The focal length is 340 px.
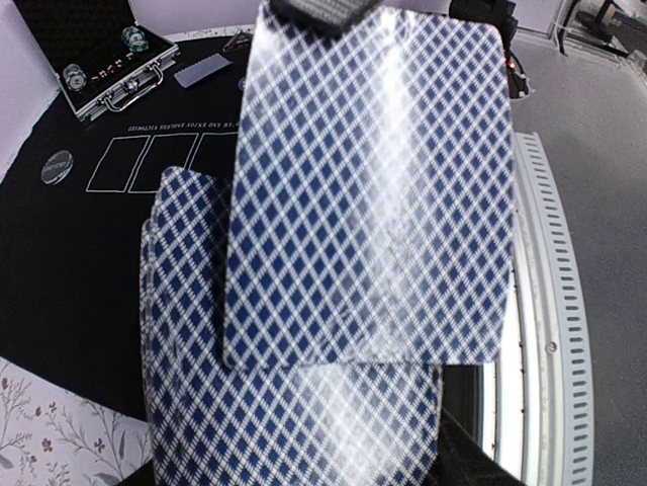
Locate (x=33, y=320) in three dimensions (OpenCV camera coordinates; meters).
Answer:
(-0.341, 0.097, 0.303)

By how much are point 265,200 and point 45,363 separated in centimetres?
39.5

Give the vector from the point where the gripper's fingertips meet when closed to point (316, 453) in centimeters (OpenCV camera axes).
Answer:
(-0.1, -1.0, -3.5)

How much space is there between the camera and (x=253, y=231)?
59mm

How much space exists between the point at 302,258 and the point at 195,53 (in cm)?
60.1

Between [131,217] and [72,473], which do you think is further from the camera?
[131,217]

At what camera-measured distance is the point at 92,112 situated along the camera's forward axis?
1.457 ft

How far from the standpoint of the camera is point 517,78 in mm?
447

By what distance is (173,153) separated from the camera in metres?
0.402

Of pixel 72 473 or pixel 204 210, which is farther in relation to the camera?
pixel 72 473

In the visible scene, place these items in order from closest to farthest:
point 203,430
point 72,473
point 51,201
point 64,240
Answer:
point 203,430 → point 72,473 → point 64,240 → point 51,201

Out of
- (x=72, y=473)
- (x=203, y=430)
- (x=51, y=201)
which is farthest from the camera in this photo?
(x=51, y=201)

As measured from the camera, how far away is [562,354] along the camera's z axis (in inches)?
10.46

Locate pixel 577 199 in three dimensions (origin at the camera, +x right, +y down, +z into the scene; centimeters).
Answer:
(31.9, -4.8, 34.5)

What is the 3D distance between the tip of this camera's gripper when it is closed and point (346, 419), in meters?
0.036

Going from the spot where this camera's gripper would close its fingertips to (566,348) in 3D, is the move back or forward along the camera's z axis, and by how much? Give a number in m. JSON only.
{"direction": "forward", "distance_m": 0.174}

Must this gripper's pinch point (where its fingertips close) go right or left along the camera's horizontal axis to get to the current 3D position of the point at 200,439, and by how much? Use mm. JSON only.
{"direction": "left", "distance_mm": 22}

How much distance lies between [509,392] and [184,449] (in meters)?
0.300

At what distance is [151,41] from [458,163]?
0.676 meters

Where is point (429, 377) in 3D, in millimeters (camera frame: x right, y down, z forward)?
(24, 30, 69)

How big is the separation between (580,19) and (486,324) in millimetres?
886

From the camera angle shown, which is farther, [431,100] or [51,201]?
[51,201]

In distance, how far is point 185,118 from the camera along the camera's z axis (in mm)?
431

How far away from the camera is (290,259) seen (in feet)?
0.195

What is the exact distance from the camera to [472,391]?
262 mm

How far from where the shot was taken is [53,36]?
1.414 ft
